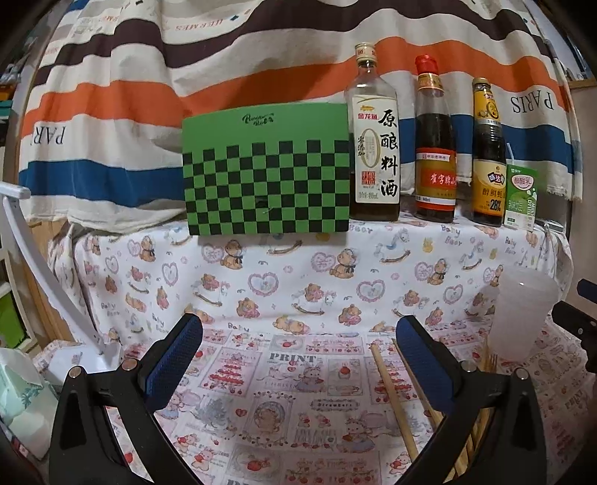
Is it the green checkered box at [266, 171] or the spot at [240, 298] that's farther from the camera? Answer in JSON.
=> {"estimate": "spot at [240, 298]"}
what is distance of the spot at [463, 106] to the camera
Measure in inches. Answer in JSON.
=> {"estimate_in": 9.2}
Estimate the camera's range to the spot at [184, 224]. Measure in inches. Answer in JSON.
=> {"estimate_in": 11.1}
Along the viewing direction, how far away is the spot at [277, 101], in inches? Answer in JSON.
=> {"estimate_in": 11.8}
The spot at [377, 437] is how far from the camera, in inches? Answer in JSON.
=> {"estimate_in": 5.3}
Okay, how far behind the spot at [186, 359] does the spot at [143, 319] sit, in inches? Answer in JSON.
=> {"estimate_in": 8.7}
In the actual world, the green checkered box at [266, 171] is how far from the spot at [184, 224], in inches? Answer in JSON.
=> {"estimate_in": 5.7}
